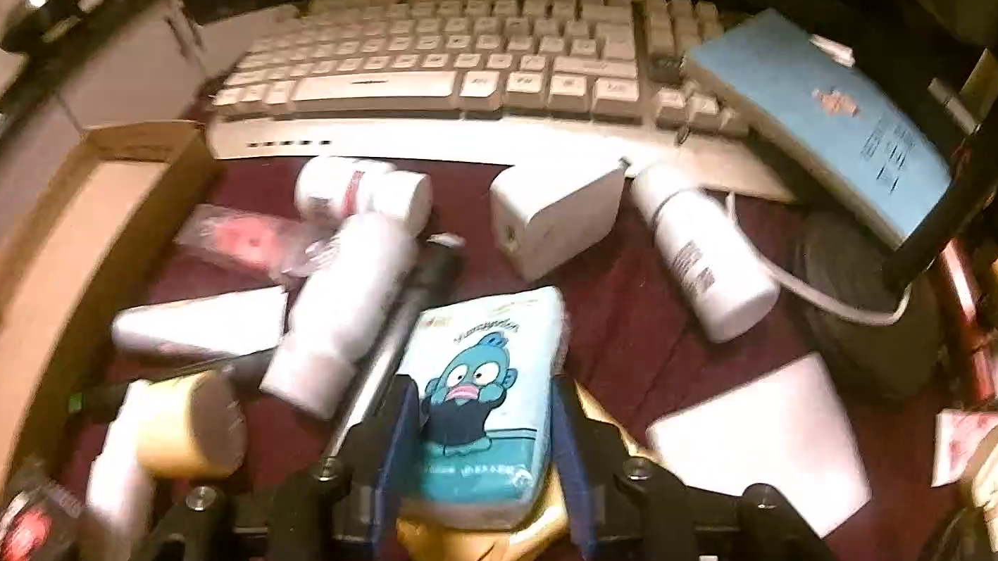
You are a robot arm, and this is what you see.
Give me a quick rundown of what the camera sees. A cluttered desk with a dark red surface, holding white bottles, a charger-like white block, a keyboard and a cartoon-printed pack between the gripper's jaws.
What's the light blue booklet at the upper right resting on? the keyboard
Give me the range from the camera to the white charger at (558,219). 15.6 cm.
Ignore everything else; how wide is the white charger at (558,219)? 5.9 cm.
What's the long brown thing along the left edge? an open cardboard box or tray
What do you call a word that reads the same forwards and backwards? a palindrome
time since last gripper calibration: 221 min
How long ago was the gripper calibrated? The gripper was last calibrated 221 minutes ago.
